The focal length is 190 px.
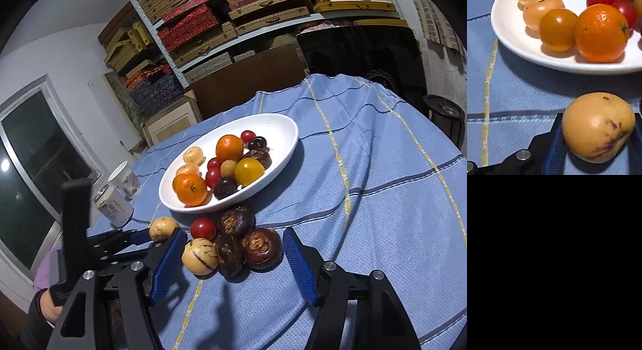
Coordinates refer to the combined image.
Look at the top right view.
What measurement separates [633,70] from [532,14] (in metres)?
0.110

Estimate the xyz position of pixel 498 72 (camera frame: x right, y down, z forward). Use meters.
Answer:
(-0.056, -0.014, 0.189)

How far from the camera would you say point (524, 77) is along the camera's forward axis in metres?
0.178

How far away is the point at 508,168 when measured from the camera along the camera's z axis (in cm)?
7.6

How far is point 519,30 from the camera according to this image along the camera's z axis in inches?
7.89

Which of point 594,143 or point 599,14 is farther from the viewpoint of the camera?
point 599,14

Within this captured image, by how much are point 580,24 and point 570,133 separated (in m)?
0.079

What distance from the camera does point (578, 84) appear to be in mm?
161

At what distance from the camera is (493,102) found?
0.170 m

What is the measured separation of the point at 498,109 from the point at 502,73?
0.130ft

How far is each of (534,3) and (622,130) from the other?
5.85 inches

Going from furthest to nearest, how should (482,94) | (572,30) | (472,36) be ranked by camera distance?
(472,36)
(482,94)
(572,30)

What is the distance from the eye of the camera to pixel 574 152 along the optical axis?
0.327 feet

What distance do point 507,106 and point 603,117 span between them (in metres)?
0.098

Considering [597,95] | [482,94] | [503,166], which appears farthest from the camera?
[482,94]

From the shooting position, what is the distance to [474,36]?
23.8 cm

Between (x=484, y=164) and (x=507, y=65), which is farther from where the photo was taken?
(x=507, y=65)

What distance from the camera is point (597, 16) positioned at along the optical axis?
128mm

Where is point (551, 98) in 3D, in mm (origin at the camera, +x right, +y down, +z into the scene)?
(-3, 9, 159)

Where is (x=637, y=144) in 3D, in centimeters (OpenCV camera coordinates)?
(4.3, 3.1, 9.3)

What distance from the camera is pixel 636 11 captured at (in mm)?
157
